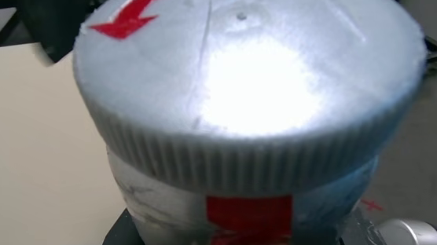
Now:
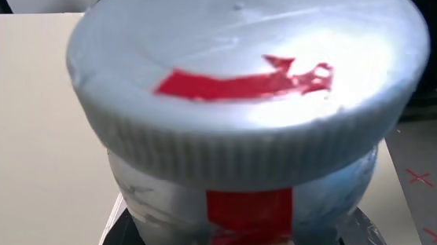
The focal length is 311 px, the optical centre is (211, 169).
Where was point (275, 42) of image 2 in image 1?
moved
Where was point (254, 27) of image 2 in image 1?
moved
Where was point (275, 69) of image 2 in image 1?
moved
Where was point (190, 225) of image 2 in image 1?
on the gripper
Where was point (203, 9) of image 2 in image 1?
moved
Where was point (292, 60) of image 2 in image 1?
moved
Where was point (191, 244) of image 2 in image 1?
on the gripper
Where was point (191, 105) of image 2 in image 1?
moved
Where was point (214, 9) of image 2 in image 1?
moved
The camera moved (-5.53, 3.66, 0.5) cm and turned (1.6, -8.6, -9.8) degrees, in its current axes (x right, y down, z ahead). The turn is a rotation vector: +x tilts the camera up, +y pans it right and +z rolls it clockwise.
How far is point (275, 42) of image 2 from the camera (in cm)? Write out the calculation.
Same point in image 1: it moved, so can't triangulate
Depth ~ 5.4 cm
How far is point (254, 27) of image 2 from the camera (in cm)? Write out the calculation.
Same point in image 1: it moved, so can't triangulate
Depth ~ 5.6 cm
